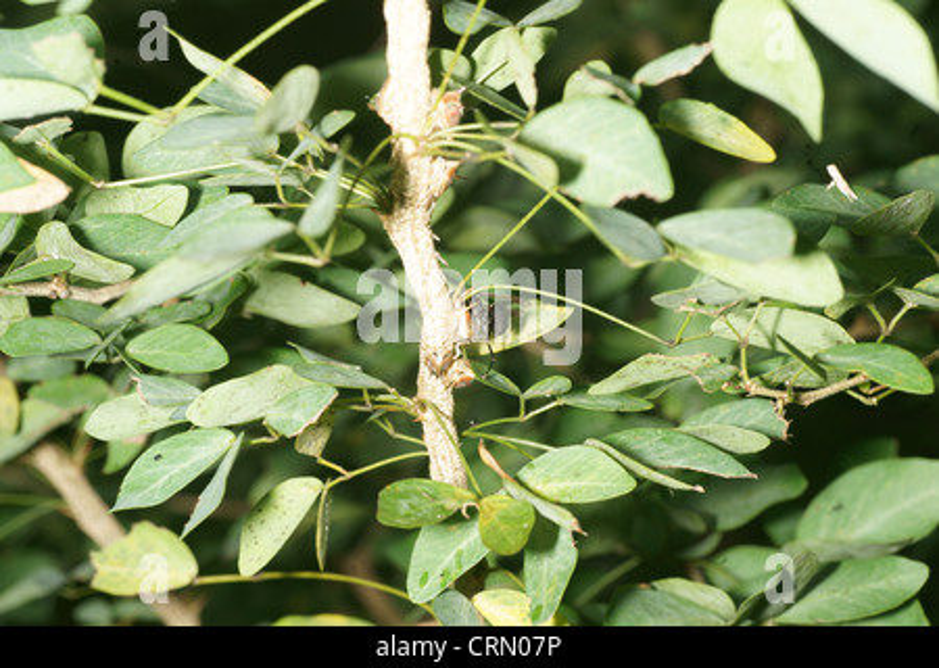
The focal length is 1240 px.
**I'd like the distance from the camera to the small oval leaflet located at [274, 522]. Use meters. Just the number.**
0.298

**Find the depth of the brown branch in background located at [97, 518]. Use meters. Just the number.**
0.404

**how far the green stem located at [307, 577] from the small oval leaflet located at [274, 522]
Use meters. Just the number.**
0.077

**What distance is the green stem located at [307, 577] from the camera at, in meters? Just the number.**
0.370

**What's the straight distance from the spot at [44, 341] over to the brown branch in background located at [97, 518], in meters? Just the number.**
0.119

**What's the depth to the spot at [810, 270], in meters? Just the number.**
0.245

